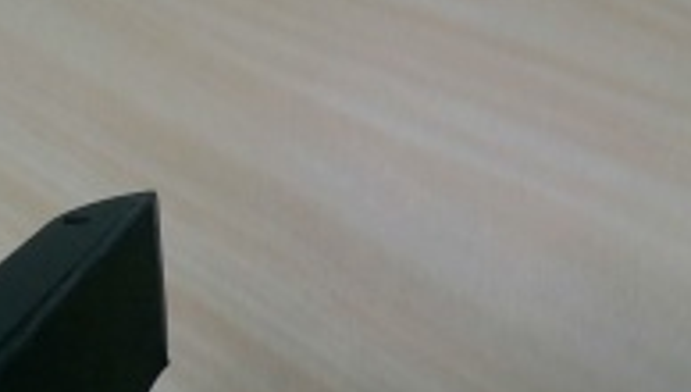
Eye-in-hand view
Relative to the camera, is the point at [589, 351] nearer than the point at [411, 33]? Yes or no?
yes
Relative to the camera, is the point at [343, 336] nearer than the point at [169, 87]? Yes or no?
yes
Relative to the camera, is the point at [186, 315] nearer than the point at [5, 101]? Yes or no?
yes
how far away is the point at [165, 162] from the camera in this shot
176 mm
